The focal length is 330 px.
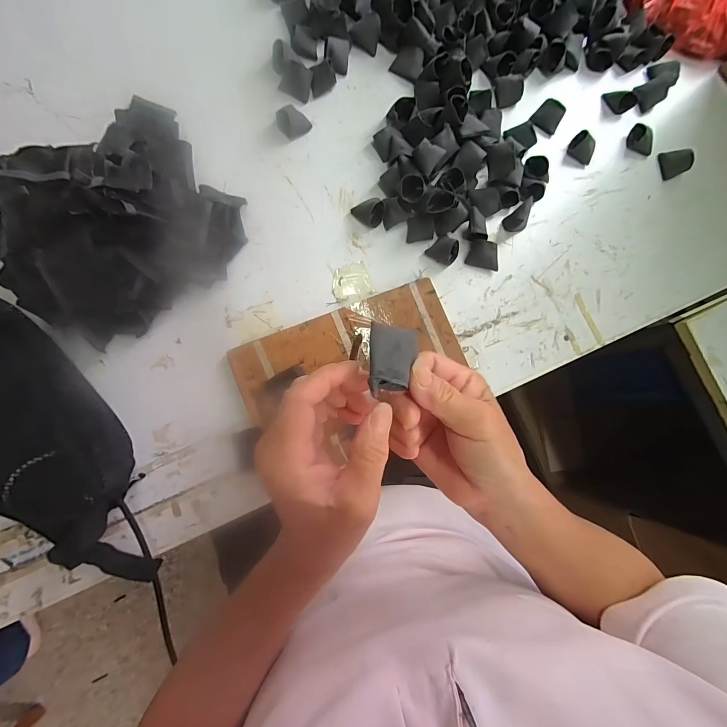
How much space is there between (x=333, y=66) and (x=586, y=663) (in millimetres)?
665

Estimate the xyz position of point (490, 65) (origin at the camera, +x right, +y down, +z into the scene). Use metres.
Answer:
(0.187, -0.440, 0.481)

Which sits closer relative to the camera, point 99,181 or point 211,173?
point 99,181

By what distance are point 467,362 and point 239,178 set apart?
1.275 ft

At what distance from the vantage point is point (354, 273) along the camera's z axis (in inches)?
17.03

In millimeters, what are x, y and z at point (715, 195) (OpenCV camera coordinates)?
(537, -256, 497)

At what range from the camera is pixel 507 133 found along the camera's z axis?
0.48 m

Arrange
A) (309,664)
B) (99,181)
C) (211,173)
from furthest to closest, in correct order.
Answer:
(211,173)
(99,181)
(309,664)

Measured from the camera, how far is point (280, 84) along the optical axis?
45.9 cm

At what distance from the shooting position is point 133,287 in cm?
34.2

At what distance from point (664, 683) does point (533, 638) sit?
57 millimetres

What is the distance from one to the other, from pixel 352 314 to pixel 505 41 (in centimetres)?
47.1

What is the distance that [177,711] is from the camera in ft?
0.70

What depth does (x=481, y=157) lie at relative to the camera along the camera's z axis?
0.43m

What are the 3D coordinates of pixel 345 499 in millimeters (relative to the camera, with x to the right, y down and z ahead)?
(-9, 68, 163)

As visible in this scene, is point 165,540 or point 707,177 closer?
point 165,540

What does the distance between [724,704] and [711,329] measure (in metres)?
0.54

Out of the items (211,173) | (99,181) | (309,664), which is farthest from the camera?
(211,173)

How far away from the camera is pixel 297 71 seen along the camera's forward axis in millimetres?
440

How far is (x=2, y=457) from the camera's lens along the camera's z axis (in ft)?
0.96

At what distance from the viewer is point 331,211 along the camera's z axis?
0.44 meters

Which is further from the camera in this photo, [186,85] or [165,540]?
[186,85]

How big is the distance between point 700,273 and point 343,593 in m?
0.65
